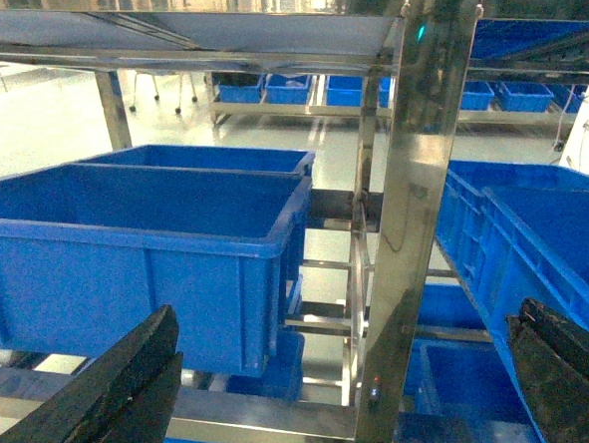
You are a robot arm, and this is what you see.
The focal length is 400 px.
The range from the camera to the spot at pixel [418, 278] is 28.8cm.
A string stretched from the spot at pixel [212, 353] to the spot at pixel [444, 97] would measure 36.5cm.
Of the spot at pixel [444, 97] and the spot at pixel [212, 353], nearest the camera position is the spot at pixel [444, 97].
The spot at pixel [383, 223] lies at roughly 27.0cm from the camera.
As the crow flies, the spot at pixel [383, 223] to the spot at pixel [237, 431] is 28.8cm.
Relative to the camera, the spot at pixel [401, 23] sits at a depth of 21.8cm.
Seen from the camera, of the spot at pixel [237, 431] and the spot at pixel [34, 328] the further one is the spot at pixel [34, 328].
